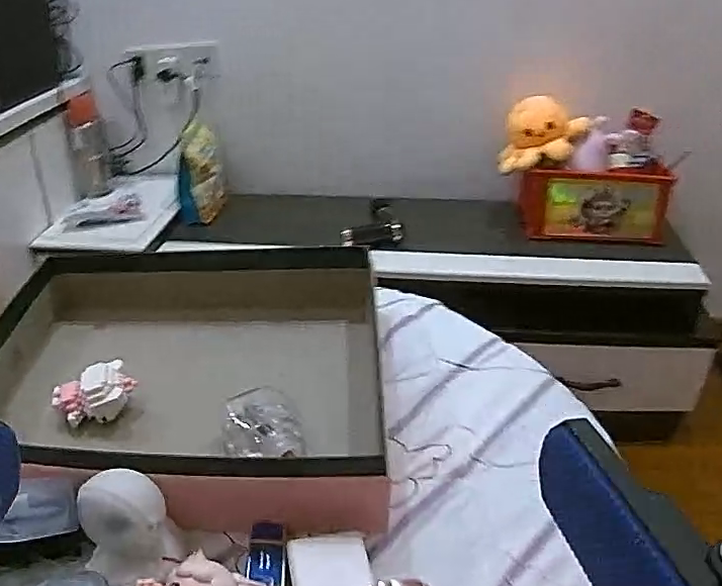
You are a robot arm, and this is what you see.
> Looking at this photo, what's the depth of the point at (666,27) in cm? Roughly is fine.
123 cm.
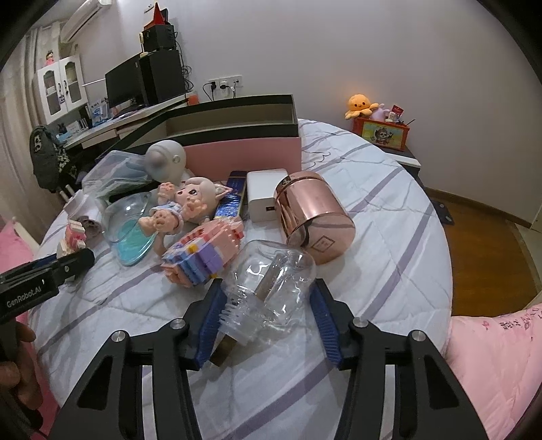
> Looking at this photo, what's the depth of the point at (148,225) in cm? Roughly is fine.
14 cm.
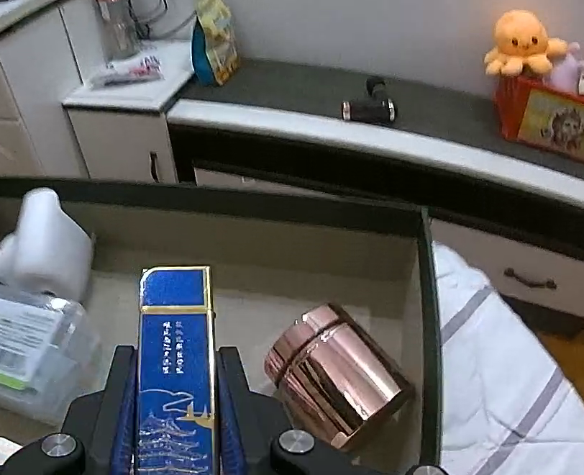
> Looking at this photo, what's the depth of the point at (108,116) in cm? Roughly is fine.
100 cm.
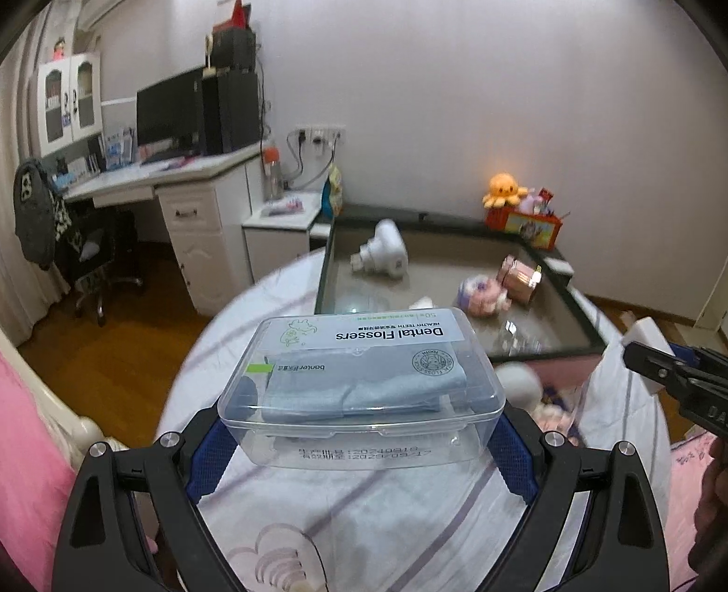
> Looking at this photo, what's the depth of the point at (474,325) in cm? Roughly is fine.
30 cm.
